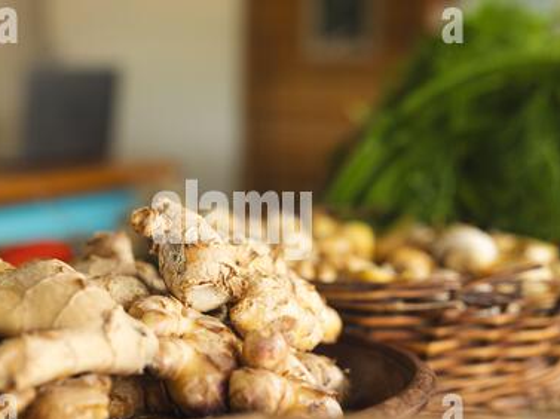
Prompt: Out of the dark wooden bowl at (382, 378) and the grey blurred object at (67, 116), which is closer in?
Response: the dark wooden bowl

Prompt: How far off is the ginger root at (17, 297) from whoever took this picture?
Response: 87.4 centimeters

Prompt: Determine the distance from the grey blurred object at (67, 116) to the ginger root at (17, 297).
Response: 197.8 centimeters

